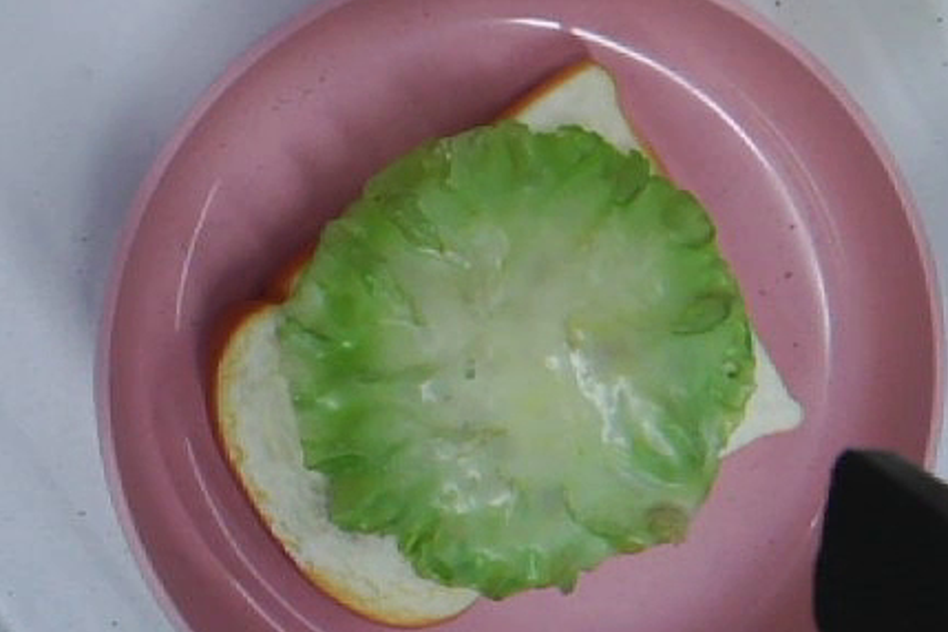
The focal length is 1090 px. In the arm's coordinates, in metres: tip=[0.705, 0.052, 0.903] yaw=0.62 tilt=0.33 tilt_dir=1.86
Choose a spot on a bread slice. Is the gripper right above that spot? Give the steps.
Bread slice: pixel (259, 432)
Going straight down, the gripper lands at: (304, 352)
Offset right in the picture ≈ -0.010 m
Offset up in the picture ≈ -0.020 m
Picture right, in the arm's axes = (cos(yaw), sin(yaw)) = (cos(0.62), sin(0.62)) = (0.814, 0.581)
Picture up, in the arm's axes = (-sin(yaw), cos(yaw)) = (-0.581, 0.814)
Move = offset right × picture right + offset up × picture up = -0.010 × (0.814, 0.581) + (-0.020) × (-0.581, 0.814) = (0.003, -0.022) m
Target = tip + move = (0.705, 0.052) + (0.003, -0.022) = (0.708, 0.030) m
Distance to move = √(0.003² + (-0.022)²) = 0.022 m
Lined up (within 0.02 m)? 0.022 ≥ 0.02, so no
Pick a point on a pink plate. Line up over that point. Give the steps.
Pink plate: pixel (155, 275)
Going straight down, the gripper lands at: (304, 352)
Offset right in the picture ≈ -0.036 m
Offset up in the picture ≈ 0.017 m
Picture right, in the arm's axes = (cos(yaw), sin(yaw)) = (cos(0.62), sin(0.62)) = (0.814, 0.581)
Picture up, in the arm's axes = (-sin(yaw), cos(yaw)) = (-0.581, 0.814)
Move = offset right × picture right + offset up × picture up = -0.036 × (0.814, 0.581) + 0.017 × (-0.581, 0.814) = (-0.039, -0.007) m
Target = tip + move = (0.705, 0.052) + (-0.039, -0.007) = (0.666, 0.045) m
Distance to move = √((-0.039)² + (-0.007)²) = 0.040 m
Lined up already (within 0.02 m)? 0.040 ≥ 0.02, so no
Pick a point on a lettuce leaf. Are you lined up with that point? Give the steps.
Lettuce leaf: pixel (518, 354)
Going straight down, the gripper lands at: (304, 352)
Offset right in the picture ≈ 0.052 m
Offset up in the picture ≈ 0.000 m
Picture right, in the arm's axes = (cos(yaw), sin(yaw)) = (cos(0.62), sin(0.62)) = (0.814, 0.581)
Picture up, in the arm's axes = (-sin(yaw), cos(yaw)) = (-0.581, 0.814)
Move = offset right × picture right + offset up × picture up = 0.052 × (0.814, 0.581) + 0.000 × (-0.581, 0.814) = (0.042, 0.030) m
Target = tip + move = (0.705, 0.052) + (0.042, 0.030) = (0.747, 0.082) m
Distance to move = √(0.042² + 0.030²) = 0.052 m
Lined up (within 0.02 m)? 0.052 ≥ 0.02, so no
